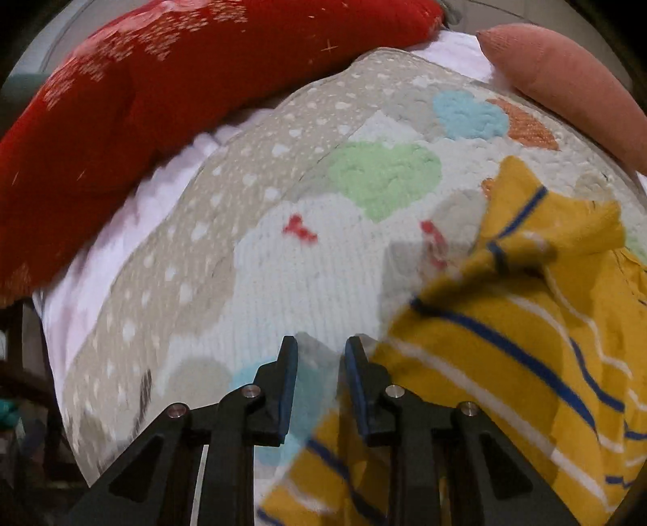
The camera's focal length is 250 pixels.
closer to camera (the patterned quilt located at [307, 275] vs pixel [330, 441]): pixel [330, 441]
nearer to lens (pixel [240, 77] / pixel [447, 198]): pixel [447, 198]
distant one of pixel [464, 306], pixel [246, 111]: pixel [246, 111]
estimated 3D distance, pixel [246, 111] to the patterned quilt located at [307, 275]: 253 millimetres
pixel [337, 367] or pixel [290, 386] farther away: pixel [337, 367]
spatial distance pixel [337, 367] to pixel [240, 77]: 298 millimetres
